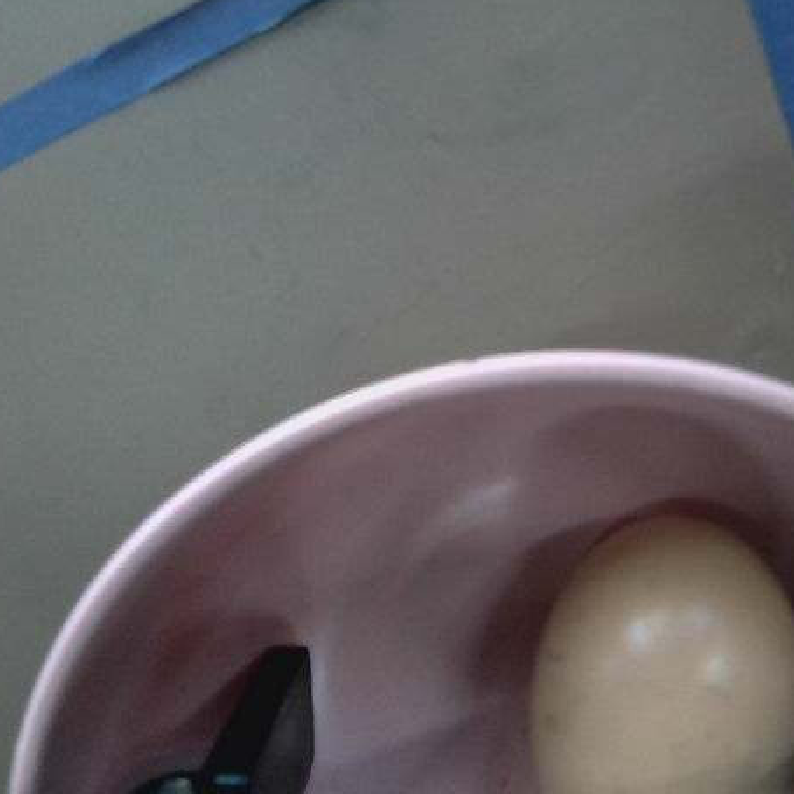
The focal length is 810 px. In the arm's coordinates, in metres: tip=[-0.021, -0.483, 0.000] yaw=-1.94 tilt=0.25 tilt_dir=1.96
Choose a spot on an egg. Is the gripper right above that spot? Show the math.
Egg: at (670, 684)
Spot straight below the gripper: (549, 667)
Offset right in the image ~ 0.021 m
Offset up in the image ~ 0.026 m, ignoring height (the point only appears below the landing spot because of the viewpoint)
Image right, in the arm's axes = (cos(yaw), sin(yaw)) = (cos(-1.94), sin(-1.94)) = (-0.361, -0.933)
Image up, in the arm's axes = (-sin(yaw), cos(yaw)) = (0.933, -0.361)
Move = offset right * image right + offset up * image up = 0.021 * (-0.361, -0.933) + 0.026 * (0.933, -0.361) = (0.017, -0.029) m
Goal = tip + move = (-0.021, -0.483) + (0.017, -0.029) = (-0.004, -0.512) m
Length of the move = sqrt(0.017**2 + (-0.029)**2) = 0.034 m
Lined up (within 0.02 m)? 0.034 >= 0.02, so no
